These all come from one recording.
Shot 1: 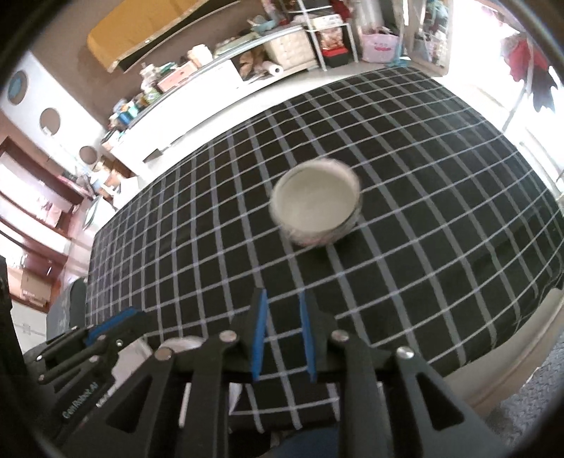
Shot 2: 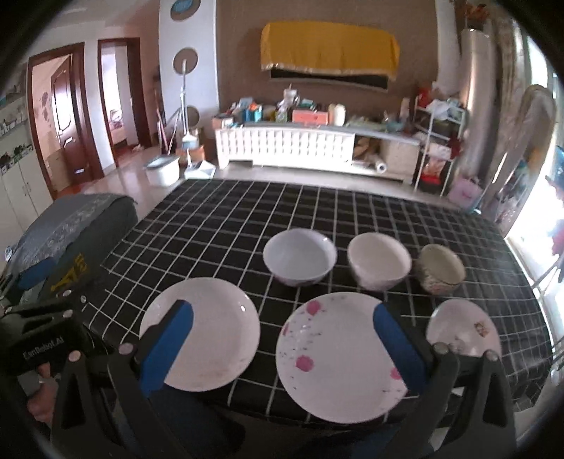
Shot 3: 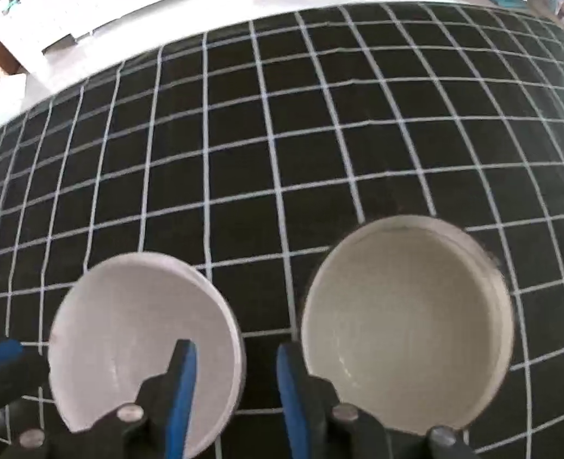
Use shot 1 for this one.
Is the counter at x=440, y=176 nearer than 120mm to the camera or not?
no

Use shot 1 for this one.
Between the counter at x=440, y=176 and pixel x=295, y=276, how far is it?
Best guess: 249mm.

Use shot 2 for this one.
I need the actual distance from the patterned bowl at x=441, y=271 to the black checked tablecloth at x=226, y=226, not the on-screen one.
434mm or so.

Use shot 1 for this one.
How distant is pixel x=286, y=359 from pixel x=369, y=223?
Around 190mm, point to point.

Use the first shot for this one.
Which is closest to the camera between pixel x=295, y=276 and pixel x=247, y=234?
It's pixel x=295, y=276.

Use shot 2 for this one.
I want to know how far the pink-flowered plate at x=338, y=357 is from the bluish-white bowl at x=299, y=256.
About 174mm.

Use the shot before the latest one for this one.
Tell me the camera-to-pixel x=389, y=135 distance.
I'd estimate 1361mm.

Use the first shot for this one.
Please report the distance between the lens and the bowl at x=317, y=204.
The depth is 238mm.

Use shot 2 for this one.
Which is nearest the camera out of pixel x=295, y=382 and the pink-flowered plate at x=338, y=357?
pixel x=295, y=382

